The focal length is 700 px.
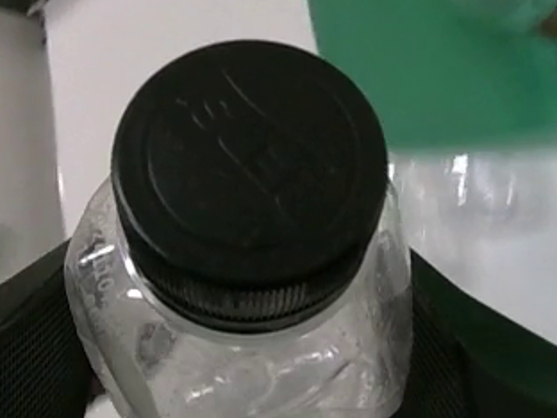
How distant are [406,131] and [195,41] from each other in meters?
0.501

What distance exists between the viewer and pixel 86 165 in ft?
3.175

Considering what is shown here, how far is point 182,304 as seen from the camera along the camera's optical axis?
3.56 inches

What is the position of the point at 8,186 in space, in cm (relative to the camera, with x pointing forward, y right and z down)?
(104.1, -40.6, -3.4)

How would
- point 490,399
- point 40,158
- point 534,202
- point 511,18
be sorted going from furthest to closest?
1. point 40,158
2. point 534,202
3. point 511,18
4. point 490,399

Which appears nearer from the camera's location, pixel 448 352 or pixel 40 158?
pixel 448 352

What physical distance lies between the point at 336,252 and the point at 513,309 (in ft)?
1.637

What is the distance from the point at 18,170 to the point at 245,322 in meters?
1.046

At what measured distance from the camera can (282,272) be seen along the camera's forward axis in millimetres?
84

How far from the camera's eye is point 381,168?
90 millimetres

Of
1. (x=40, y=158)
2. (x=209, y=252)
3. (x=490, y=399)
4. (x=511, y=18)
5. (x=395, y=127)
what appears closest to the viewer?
(x=490, y=399)

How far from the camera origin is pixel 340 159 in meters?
0.091

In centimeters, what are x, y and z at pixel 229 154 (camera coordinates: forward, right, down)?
(9.1, -0.6, -0.7)

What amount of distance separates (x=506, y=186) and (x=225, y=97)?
0.488 meters

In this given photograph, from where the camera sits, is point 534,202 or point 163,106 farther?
point 534,202

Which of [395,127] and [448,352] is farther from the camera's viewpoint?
[395,127]

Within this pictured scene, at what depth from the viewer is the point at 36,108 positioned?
43.12 inches

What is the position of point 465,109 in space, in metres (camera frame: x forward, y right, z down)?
(0.404, 0.108, -0.058)

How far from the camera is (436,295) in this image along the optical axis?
10.4 cm

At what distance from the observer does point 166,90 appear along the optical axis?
0.308 ft

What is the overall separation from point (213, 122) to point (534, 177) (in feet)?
1.586

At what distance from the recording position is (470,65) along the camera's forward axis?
42.4 centimetres
